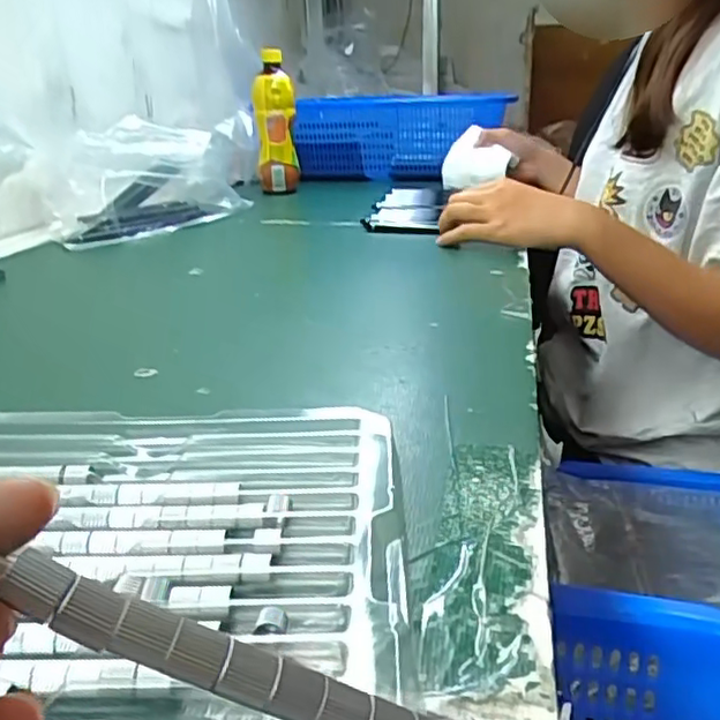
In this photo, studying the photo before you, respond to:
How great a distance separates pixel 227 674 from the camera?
0.116m

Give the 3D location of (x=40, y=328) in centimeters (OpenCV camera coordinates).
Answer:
(-36.0, -3.6, 80.0)

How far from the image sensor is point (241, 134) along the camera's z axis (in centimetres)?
109.4

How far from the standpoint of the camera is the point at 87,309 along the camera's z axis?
2.637 feet

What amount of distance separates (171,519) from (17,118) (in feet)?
2.633

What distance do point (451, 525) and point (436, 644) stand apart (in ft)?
0.195

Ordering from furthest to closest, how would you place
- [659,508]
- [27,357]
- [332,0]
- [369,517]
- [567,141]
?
[567,141], [332,0], [27,357], [659,508], [369,517]

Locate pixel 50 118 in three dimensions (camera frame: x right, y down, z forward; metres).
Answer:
(-0.378, -0.295, 0.866)

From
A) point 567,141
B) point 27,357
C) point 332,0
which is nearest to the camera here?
point 27,357

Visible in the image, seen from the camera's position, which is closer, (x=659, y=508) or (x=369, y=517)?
(x=369, y=517)

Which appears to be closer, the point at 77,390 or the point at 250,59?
the point at 77,390

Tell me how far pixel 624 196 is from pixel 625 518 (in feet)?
1.123

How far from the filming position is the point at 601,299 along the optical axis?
78.5 centimetres

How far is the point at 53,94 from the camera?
854 mm

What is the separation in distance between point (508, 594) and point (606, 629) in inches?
5.02

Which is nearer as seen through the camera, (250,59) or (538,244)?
(538,244)

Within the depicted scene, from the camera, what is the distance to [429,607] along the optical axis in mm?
216

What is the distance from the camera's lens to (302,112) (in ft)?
3.716

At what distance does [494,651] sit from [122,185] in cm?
74.6

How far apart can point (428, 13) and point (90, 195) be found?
0.896 meters

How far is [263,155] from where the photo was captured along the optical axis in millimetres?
1031

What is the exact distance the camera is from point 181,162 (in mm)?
816

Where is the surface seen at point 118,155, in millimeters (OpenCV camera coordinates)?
(-260, -220, 762)
